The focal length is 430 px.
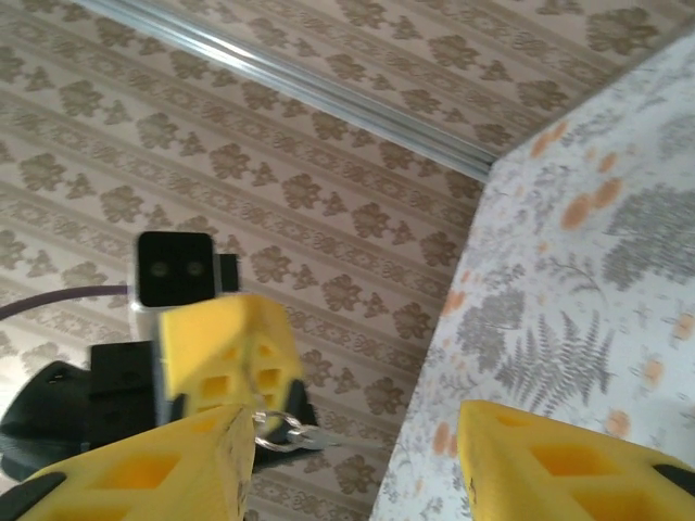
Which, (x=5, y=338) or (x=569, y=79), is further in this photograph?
(x=5, y=338)

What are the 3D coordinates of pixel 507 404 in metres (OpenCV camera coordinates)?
(0.154, 0.141, 0.413)

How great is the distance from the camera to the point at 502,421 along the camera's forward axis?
0.079m

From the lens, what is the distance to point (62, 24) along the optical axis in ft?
2.395

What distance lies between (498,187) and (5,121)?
0.814m

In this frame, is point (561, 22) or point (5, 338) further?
point (5, 338)

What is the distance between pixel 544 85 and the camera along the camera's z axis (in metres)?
0.561

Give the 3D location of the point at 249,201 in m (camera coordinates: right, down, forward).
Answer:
(-0.178, -0.103, 0.745)

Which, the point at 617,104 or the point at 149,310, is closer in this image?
the point at 149,310

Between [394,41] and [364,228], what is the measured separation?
30.9cm

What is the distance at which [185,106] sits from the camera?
2.441 ft

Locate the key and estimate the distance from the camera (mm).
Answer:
(314, 437), 196 mm

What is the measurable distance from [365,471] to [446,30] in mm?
691

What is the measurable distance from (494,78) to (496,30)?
0.290ft

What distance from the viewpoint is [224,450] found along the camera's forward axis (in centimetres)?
7.5

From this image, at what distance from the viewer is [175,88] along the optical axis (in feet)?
2.444

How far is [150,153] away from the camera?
2.387 feet

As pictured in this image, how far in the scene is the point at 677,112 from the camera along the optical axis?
0.345 metres
